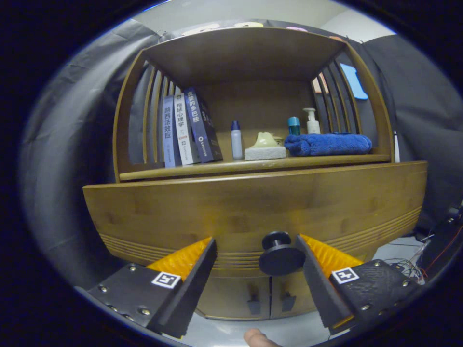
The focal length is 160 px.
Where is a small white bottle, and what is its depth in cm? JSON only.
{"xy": [311, 124], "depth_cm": 47.7}
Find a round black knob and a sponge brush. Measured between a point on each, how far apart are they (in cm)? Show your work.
Round black knob: pixel (281, 259), depth ≈ 11.9 cm
Sponge brush: pixel (256, 153), depth ≈ 25.4 cm
Gap in the image plane ≈ 13.0 cm
Depth gap = 25.4 − 11.9 = 13.5 cm
Total distance = √(gap in the image plane² + depth gap²) = √(13.0² + 13.5²) = 18.7 cm
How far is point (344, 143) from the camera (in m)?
0.275
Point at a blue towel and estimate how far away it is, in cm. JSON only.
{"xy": [335, 143], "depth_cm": 27.6}
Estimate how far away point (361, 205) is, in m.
0.159
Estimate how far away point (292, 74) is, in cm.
46.5
